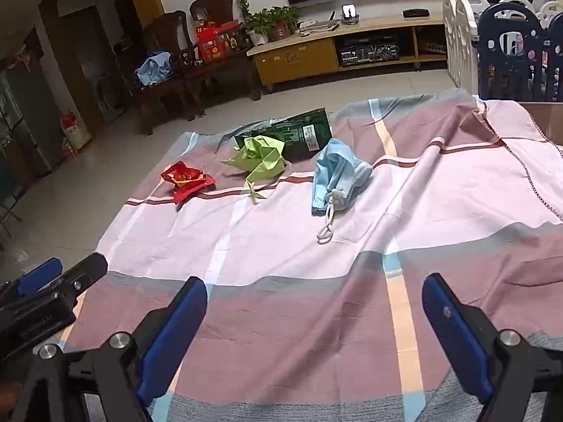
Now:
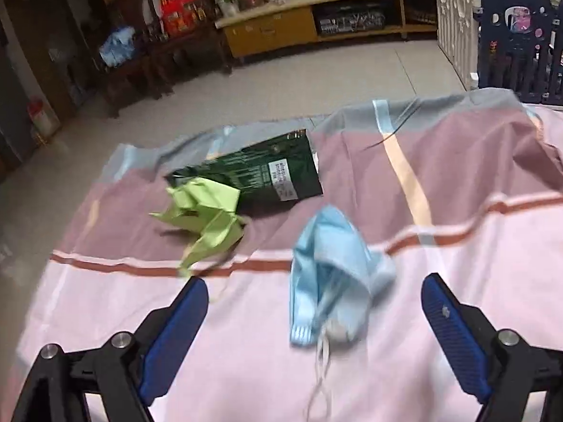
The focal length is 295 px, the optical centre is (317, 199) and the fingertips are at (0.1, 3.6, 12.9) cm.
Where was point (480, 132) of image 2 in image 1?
[439, 114]
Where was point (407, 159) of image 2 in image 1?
[387, 129]
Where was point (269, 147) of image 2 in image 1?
[303, 117]
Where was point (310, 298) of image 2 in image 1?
[324, 186]
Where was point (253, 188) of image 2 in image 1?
[293, 141]
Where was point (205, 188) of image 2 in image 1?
[263, 140]
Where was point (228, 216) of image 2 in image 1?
[278, 154]
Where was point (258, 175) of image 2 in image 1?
[296, 134]
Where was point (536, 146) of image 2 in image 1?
[473, 117]
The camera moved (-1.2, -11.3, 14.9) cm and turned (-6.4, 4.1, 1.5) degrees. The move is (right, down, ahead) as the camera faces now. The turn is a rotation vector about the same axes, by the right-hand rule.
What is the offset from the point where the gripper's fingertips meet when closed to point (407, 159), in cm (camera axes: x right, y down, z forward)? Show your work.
Match in image 1: (387, 129)
Lens distortion: small
With the camera's turn undone = (387, 129) rotated by (6.4, -4.1, -1.5) degrees = (365, 93)
Disparity in y = 93 - 159 = -66 px
Pixels from centre = 93 - 199 = -106 px
Depth = (focal length * move down - pixels from centre * move ahead) / disparity = (295 * (-11.3) - (-106) * 14.9) / (-66) = (-3333.5 - (-1579.4)) / (-66) = -1754.1 / (-66) = 26.6 cm
Right of the camera ~ 8.4 cm
Down from the camera ~ -3.7 cm
From the fingertips = (right, down, depth) - fingertips = (8.4, -3.7, 26.6) - (0.1, 3.6, 12.9) = (8.3, -7.3, 13.7) cm
Between the fingers? no
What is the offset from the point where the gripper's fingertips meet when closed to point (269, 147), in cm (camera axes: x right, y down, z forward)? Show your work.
Match in image 1: (303, 117)
Lens distortion: small
With the camera's turn undone = (303, 117) rotated by (6.4, -4.1, -1.5) degrees = (278, 80)
Disparity in y = 80 - 147 = -67 px
Pixels from centre = 80 - 199 = -119 px
Depth = (focal length * move down - pixels from centre * move ahead) / disparity = (295 * (-11.3) - (-119) * 14.9) / (-67) = (-3333.5 - (-1773.1)) / (-67) = -1560.4 / (-67) = 23.3 cm
Right of the camera = (x - centre x) * depth / focal length = (269 - 317) * 23.3 / 295 = -3.8 cm
Down from the camera = (y - centre y) * depth / focal length = (147 - 199) * 23.3 / 295 = -4.1 cm
From the fingertips = (right, down, depth) - fingertips = (-3.8, -4.1, 23.3) - (0.1, 3.6, 12.9) = (-3.9, -7.7, 10.4) cm
Between the fingers? no
